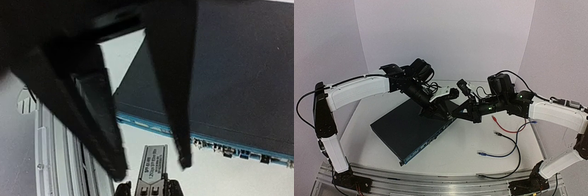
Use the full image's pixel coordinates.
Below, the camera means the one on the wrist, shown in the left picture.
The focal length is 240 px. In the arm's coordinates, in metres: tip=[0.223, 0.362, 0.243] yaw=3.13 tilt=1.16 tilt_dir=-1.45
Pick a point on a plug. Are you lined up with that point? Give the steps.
Plug: at (151, 171)
Where the gripper would land if it went straight down: (147, 194)
Gap right in the image ≈ -0.002 m
Gap up in the image ≈ 0.014 m
Image right, in the arm's axes = (cos(yaw), sin(yaw)) = (cos(3.13), sin(3.13)) = (-1.000, 0.012)
Image up, in the arm's axes = (-sin(yaw), cos(yaw)) = (-0.012, -1.000)
Move = gap right * image right + gap up * image up = -0.002 * (-1.000, 0.012) + 0.014 * (-0.012, -1.000) = (0.002, -0.014) m
Target = tip + move = (0.223, 0.362) + (0.002, -0.014) = (0.225, 0.348) m
Length of the move = sqrt(0.002^2 + (-0.014)^2) = 0.014 m
Lined up (within 0.02 m)? 0.014 < 0.02, so yes
